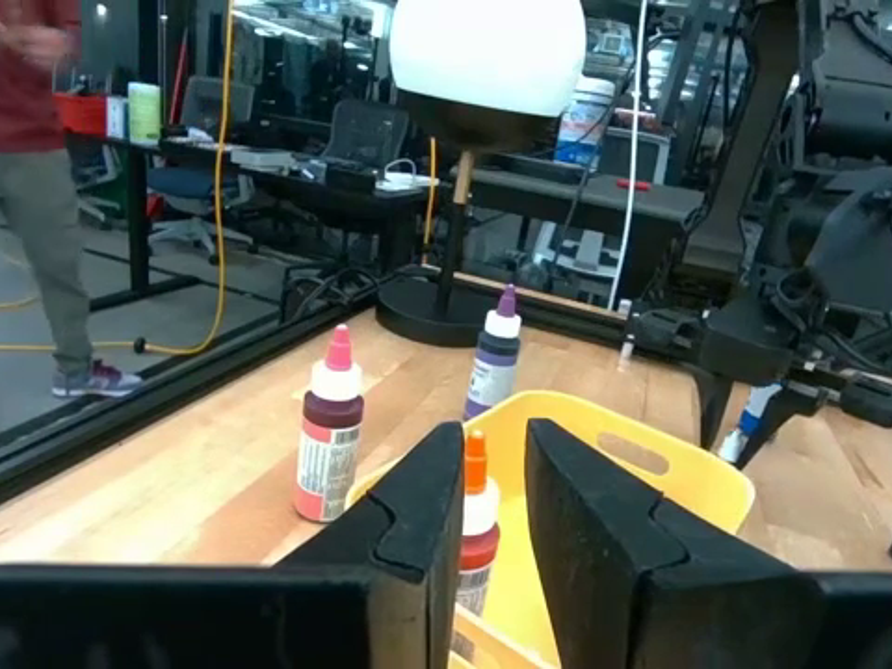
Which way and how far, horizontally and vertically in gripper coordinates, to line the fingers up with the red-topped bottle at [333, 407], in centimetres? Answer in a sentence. To center the red-topped bottle at [333, 407] on the tool axis, the gripper moves 7.3 centimetres to the left and 9.5 centimetres down.
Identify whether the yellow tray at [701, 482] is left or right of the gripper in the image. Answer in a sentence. In the photo, the yellow tray at [701, 482] is found to the right of the gripper.
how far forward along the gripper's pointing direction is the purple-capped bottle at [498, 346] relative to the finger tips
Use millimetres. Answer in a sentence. Along where the gripper points, the separation between its tips and the purple-capped bottle at [498, 346] is 353 millimetres.
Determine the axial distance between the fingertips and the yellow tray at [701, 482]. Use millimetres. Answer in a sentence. The yellow tray at [701, 482] lies ahead of the gripper tips, along the gripper axis, by 205 millimetres.
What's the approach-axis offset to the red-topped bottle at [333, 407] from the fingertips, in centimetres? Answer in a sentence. Only counting the approach direction, the red-topped bottle at [333, 407] is forward of the fingertip plane by 20.8 centimetres.
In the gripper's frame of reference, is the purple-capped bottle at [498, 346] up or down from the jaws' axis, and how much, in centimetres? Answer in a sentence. The up/down offset of the purple-capped bottle at [498, 346] from the tool axis, in gripper coordinates, is 11.2 centimetres down.
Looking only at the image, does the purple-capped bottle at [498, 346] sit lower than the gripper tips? No.
